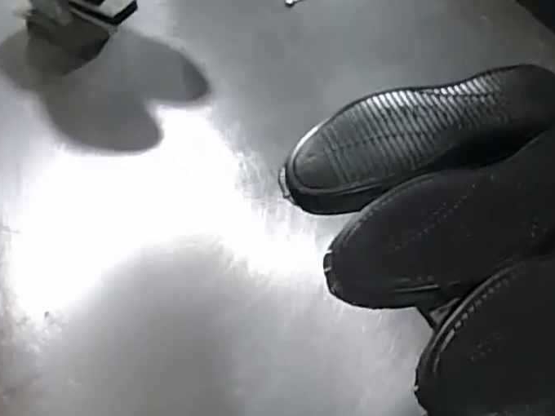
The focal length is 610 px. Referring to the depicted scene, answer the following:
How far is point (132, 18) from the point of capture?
39.12 inches

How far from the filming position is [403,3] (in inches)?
38.01

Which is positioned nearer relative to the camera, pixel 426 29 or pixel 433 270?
pixel 433 270

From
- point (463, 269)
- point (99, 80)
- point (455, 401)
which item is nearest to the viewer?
point (455, 401)

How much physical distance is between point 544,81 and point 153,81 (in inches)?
21.21

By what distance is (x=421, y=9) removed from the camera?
3.111 ft

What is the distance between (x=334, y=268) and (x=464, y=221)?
10.9cm

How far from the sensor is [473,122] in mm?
543

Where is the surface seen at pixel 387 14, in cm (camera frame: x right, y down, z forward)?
(17.7, -31.3, 98.3)

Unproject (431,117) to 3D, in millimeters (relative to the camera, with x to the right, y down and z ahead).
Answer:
(139, -82, 550)

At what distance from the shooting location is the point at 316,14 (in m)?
1.016

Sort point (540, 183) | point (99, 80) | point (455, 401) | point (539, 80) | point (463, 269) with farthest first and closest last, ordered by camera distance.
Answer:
point (99, 80) > point (539, 80) > point (540, 183) > point (463, 269) > point (455, 401)

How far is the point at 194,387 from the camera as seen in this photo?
1.978 ft

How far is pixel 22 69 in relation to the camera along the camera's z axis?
898 mm

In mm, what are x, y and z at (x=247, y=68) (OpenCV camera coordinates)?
(-50, -236, 1037)

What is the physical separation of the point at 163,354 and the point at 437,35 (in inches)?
25.54

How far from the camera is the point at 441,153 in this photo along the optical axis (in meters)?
0.525

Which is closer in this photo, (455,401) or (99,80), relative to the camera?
(455,401)

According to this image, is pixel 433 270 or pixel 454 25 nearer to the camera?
pixel 433 270

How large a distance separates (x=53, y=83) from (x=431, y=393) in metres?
0.719

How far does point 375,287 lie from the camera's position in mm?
454

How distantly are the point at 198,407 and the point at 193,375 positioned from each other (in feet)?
0.103

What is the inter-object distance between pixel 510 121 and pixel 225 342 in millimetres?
355
